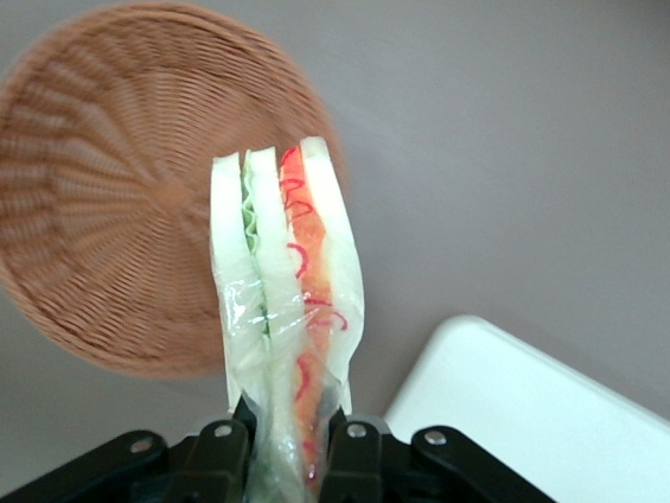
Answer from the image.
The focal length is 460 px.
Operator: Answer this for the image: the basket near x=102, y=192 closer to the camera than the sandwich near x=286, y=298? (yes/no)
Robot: no
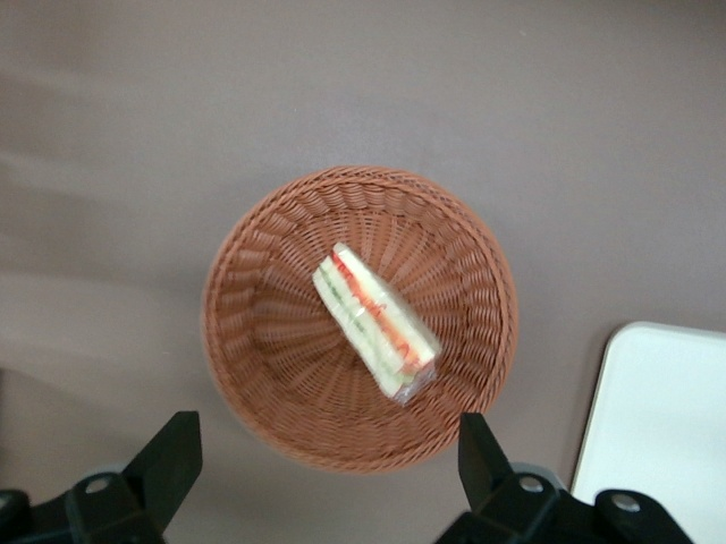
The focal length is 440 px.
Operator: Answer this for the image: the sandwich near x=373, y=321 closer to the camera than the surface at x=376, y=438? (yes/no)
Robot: yes
